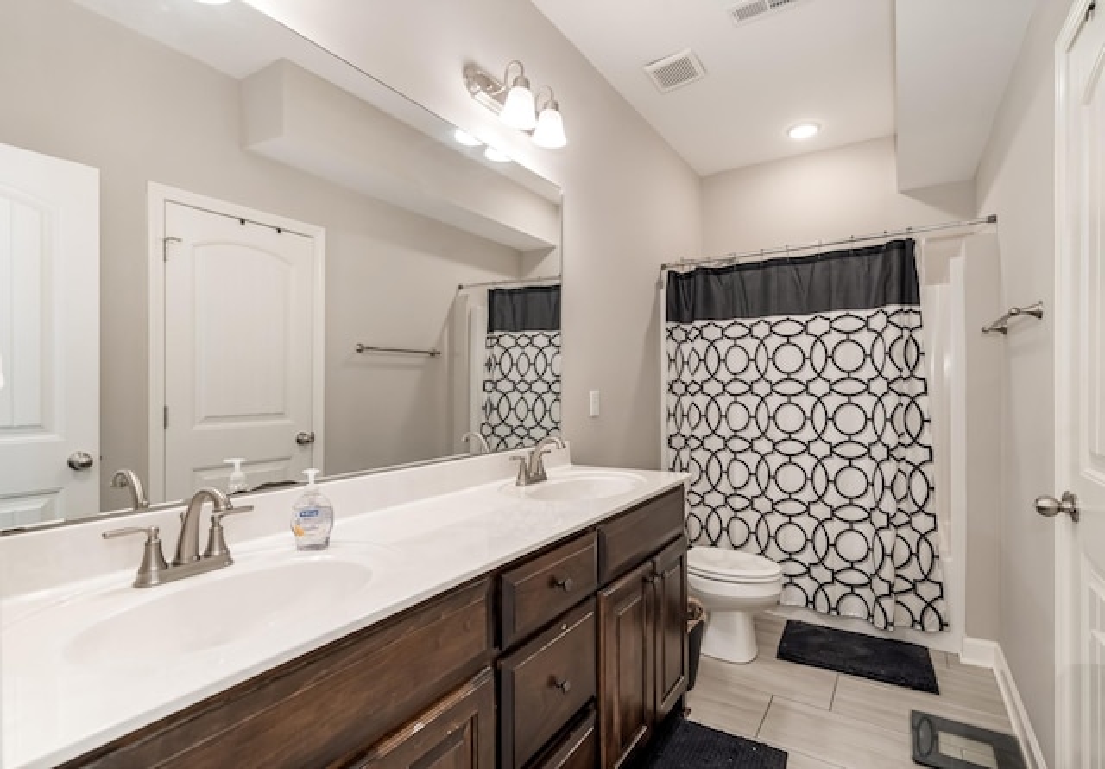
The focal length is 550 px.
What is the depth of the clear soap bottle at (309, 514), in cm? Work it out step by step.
Edges: (312, 468), (312, 550)
Real size: about 16.1 cm
Apparent size = 550 - 468 = 82 px
Depth = focal length * real size / apparent size = 550 * 16.1 / 82 = 108.0 cm
